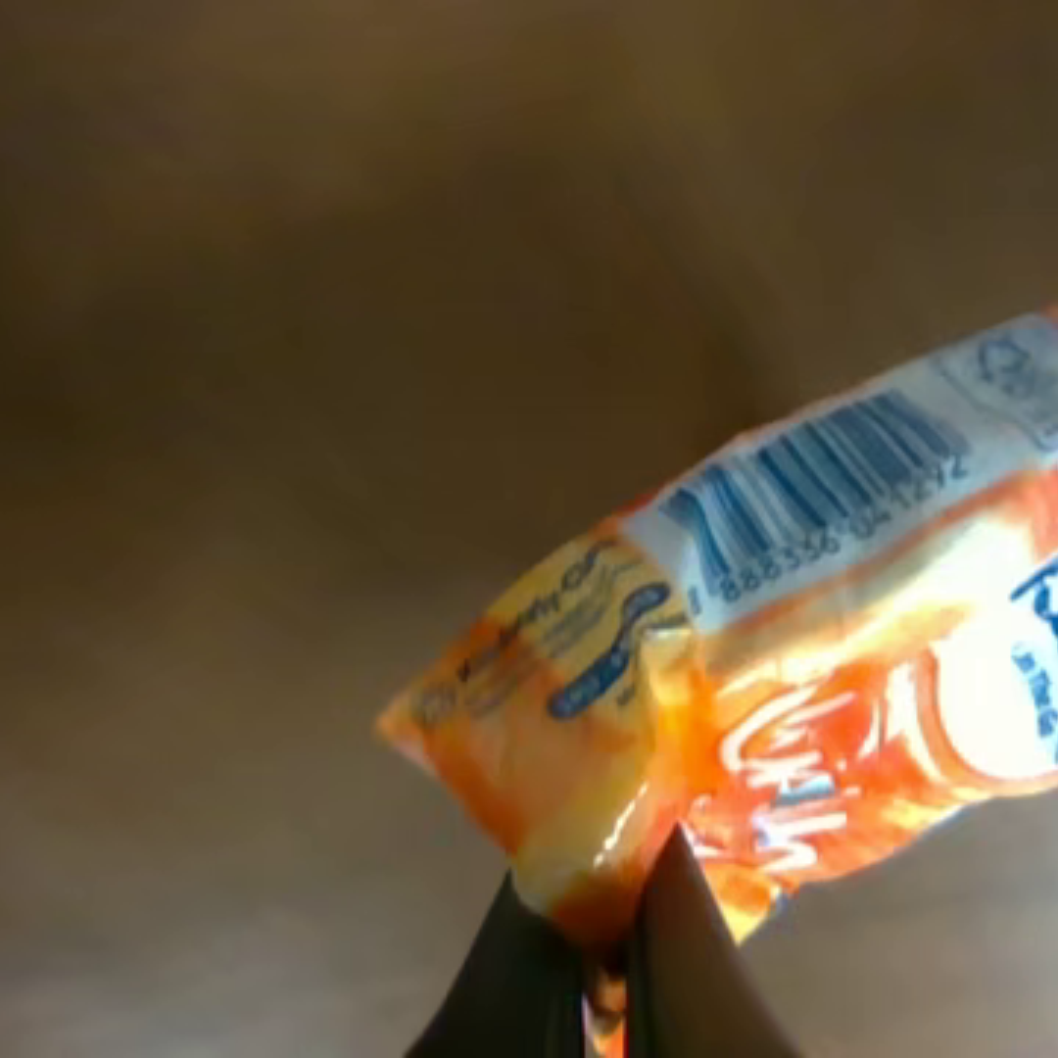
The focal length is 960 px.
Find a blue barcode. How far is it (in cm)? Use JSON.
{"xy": [783, 501], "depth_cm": 8.6}
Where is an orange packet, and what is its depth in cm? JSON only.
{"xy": [824, 656], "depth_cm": 8.1}
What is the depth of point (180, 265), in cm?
14.3
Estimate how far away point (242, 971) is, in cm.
16.3
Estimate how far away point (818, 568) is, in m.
0.082
